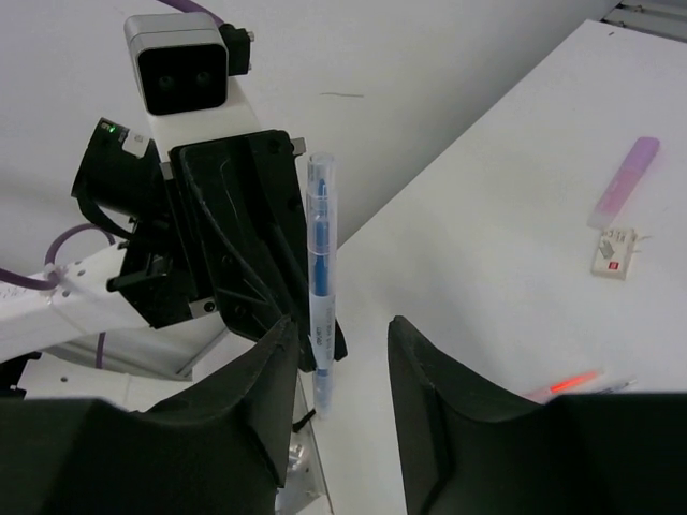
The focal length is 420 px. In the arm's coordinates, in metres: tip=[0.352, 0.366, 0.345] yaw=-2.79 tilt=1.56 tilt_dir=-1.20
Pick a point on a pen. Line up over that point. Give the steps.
Pen: pixel (320, 193)
Going straight down, the gripper lands at: (605, 489)
Error right in the image ~ 0.025 m (measured in the arm's xy plane; from this camera angle, the point appears left of the landing spot)
Error up in the image ~ 0.015 m
Image right, in the arm's axes = (cos(yaw), sin(yaw)) = (cos(-2.79), sin(-2.79)) = (-0.939, -0.344)
Image up, in the arm's axes = (-sin(yaw), cos(yaw)) = (0.344, -0.939)
Move = error right * image right + error up * image up = 0.025 * (-0.939, -0.344) + 0.015 * (0.344, -0.939) = (-0.018, -0.023) m
Goal = tip + move = (0.352, 0.366) + (-0.018, -0.023) = (0.334, 0.343) m
Distance to move = sqrt((-0.018)**2 + (-0.023)**2) = 0.029 m
Lined up to begin with (within 0.02 m)? 0.029 >= 0.02, so no
